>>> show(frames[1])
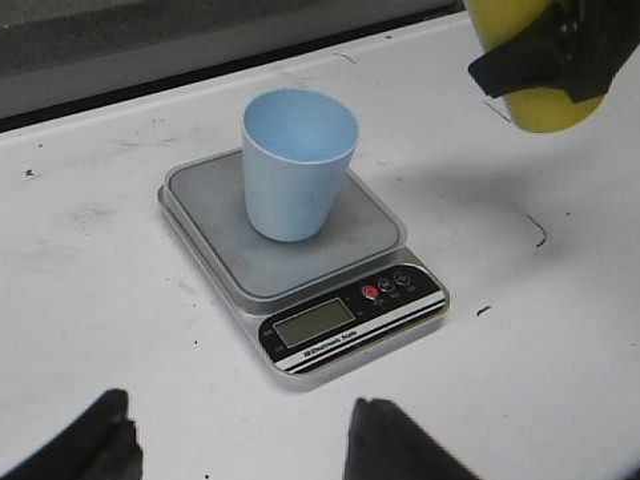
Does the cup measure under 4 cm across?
no

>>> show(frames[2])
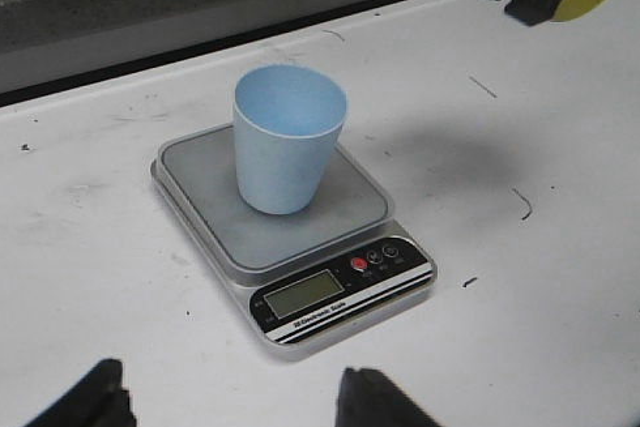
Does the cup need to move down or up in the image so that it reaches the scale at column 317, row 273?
down

